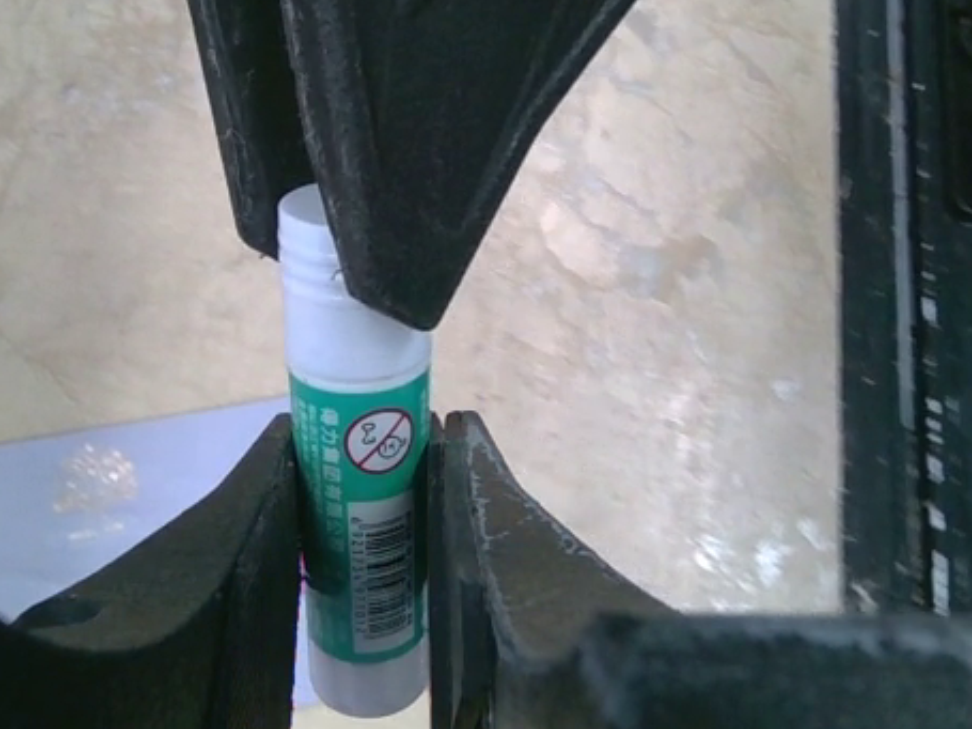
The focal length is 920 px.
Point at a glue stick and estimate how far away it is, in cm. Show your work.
Location: (362, 360)
Endpoints: (298, 455), (423, 445)
Size in the image = √((423 − 298)² + (455 − 445)²) = 125 px
Physical size ≈ 1.7 cm
Distance = focal length × physical size ÷ size in the image = 920 × 1.7 ÷ 125 = 12.5 cm
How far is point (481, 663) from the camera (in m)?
0.085
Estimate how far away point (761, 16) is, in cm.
44.9
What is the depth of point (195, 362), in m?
0.362
